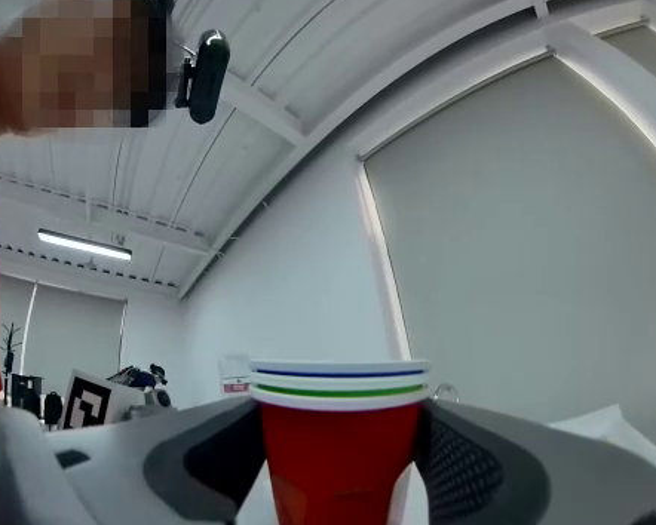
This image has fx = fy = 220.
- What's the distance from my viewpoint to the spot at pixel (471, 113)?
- 3.4 feet
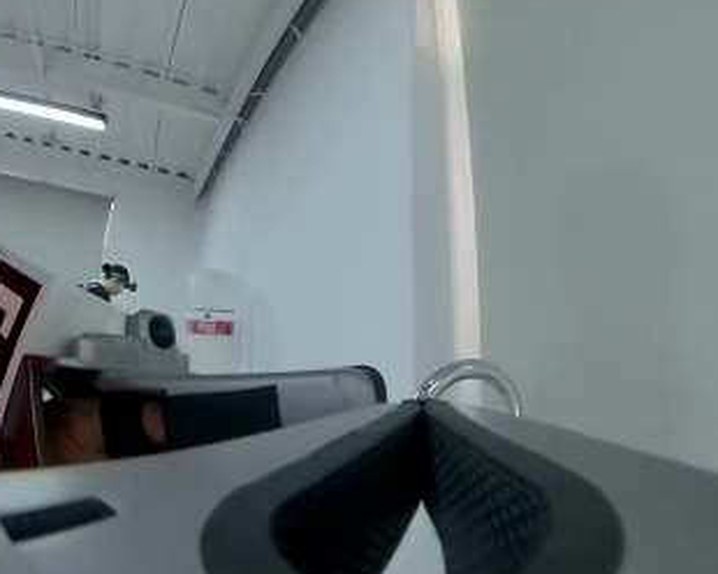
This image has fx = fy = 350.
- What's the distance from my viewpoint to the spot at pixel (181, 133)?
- 9.6 feet
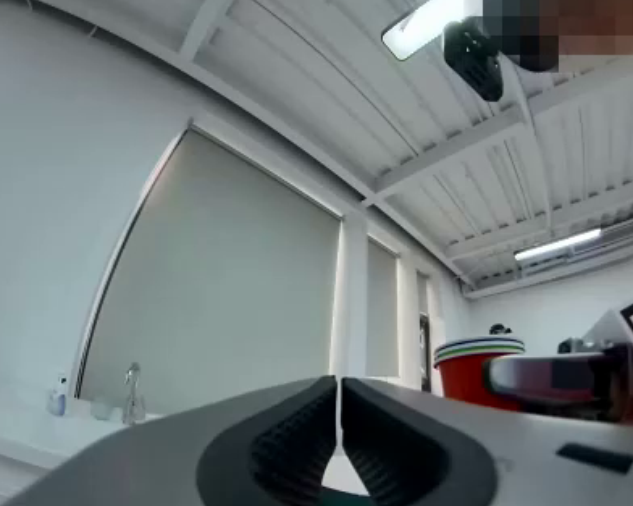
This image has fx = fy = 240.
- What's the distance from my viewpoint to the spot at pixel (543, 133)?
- 4.7 feet
